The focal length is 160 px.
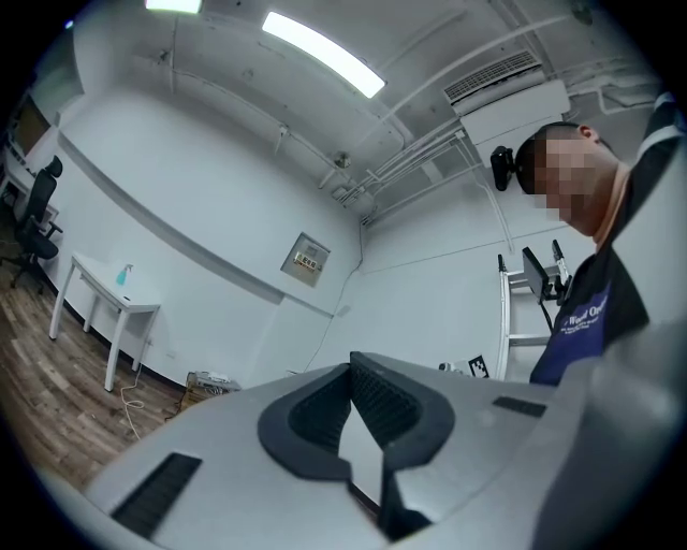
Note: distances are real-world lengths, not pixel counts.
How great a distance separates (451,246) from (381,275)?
2.572ft

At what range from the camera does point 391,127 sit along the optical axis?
4.191ft

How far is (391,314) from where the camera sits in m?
1.40

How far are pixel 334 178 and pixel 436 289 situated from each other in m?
1.84

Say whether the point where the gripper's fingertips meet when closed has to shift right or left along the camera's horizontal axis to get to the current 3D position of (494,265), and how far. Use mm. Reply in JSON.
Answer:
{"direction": "right", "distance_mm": 1017}

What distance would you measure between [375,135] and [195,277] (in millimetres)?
2452

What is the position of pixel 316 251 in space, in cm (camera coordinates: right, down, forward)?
(-37.4, -28.0, 198.4)

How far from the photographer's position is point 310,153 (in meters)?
1.73

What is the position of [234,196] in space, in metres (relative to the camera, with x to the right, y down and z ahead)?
(-1.202, -0.845, 1.444)

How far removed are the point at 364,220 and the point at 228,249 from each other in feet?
6.25

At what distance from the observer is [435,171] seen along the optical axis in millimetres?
1534

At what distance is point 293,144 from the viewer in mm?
1656

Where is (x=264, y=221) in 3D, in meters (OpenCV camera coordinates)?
(-0.897, -0.579, 1.628)

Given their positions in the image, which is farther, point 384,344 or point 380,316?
point 380,316

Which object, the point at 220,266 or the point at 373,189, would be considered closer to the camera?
the point at 220,266

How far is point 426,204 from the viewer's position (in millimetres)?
1765

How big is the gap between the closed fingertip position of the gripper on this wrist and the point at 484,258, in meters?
1.33

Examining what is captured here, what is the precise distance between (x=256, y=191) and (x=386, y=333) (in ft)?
6.63

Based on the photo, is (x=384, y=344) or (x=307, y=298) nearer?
(x=384, y=344)

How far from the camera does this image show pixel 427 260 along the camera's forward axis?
138.7cm

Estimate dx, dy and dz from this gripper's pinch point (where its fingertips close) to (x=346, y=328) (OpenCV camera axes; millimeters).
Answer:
(-7, 552, 1653)

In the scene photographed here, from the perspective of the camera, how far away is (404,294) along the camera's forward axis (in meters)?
1.40

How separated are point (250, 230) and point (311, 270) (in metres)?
0.82

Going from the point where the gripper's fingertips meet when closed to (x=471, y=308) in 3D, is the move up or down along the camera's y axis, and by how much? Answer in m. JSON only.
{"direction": "down", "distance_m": 0.172}

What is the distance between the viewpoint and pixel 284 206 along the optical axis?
178.7cm
